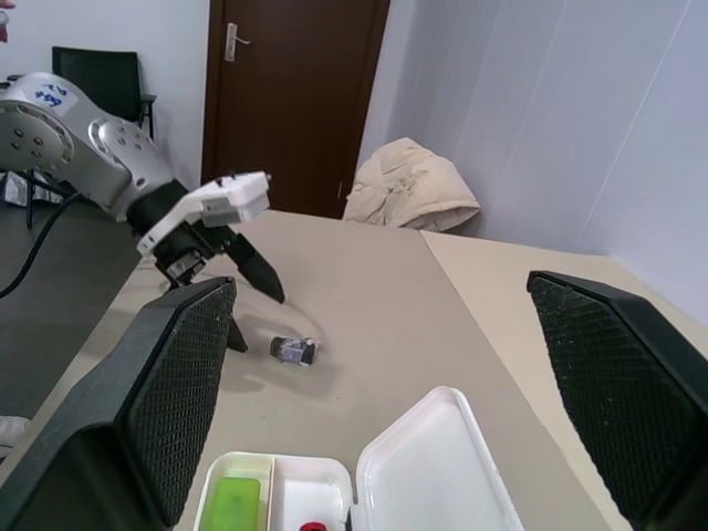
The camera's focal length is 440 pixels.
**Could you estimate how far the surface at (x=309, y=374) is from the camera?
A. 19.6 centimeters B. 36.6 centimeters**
B.

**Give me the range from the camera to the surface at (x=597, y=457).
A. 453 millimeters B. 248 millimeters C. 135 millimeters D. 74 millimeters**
D.

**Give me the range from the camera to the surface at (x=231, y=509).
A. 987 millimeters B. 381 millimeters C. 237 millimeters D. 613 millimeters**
C.

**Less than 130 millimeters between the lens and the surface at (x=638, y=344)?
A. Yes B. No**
A.

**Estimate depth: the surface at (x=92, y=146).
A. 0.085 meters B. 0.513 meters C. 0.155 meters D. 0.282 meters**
D.

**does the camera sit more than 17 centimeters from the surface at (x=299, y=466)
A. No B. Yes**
B.

